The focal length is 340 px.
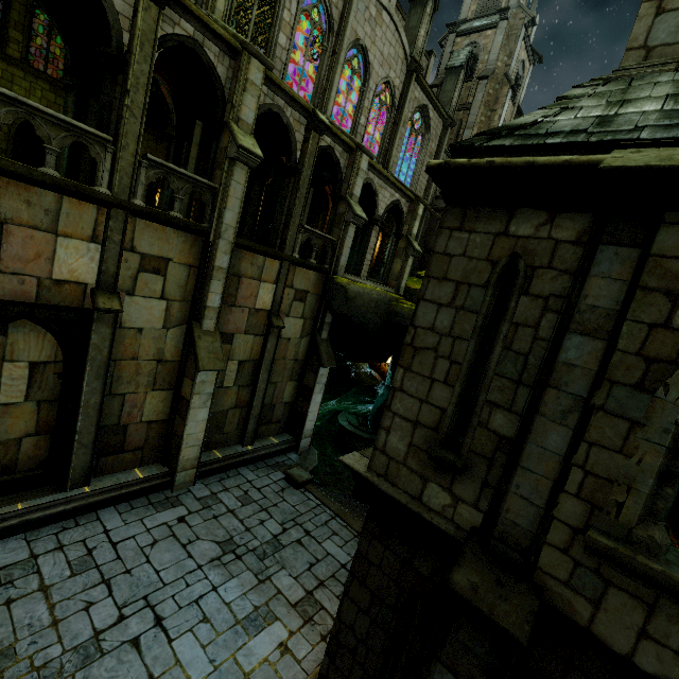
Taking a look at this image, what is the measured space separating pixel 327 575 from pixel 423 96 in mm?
26915

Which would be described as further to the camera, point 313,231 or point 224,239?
point 313,231

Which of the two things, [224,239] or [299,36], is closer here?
[224,239]

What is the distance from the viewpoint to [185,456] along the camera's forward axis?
11469 millimetres

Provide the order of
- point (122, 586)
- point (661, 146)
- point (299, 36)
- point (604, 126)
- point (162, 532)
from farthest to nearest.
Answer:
point (299, 36), point (162, 532), point (122, 586), point (604, 126), point (661, 146)

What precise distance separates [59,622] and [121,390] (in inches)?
215

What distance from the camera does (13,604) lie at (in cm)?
709

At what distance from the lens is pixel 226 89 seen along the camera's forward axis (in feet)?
34.2

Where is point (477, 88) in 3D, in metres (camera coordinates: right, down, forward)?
(10.85, -19.67, 26.61)

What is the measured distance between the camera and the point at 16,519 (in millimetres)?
8531

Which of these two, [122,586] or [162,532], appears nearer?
[122,586]

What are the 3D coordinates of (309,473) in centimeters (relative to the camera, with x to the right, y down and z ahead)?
(-125, 554, 1401)

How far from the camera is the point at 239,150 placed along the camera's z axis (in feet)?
32.9

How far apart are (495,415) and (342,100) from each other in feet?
88.3

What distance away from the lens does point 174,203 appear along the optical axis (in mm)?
9883

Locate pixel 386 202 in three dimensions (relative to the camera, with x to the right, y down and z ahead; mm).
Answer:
(2529, -7360, 18188)

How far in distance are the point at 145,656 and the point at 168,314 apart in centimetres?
826

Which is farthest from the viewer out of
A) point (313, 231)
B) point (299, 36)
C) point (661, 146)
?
point (299, 36)

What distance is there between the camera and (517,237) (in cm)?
385

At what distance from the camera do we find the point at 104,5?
7.86 metres

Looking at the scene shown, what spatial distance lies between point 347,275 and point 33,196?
11.4m

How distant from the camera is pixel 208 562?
923cm

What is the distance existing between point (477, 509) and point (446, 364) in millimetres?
1729
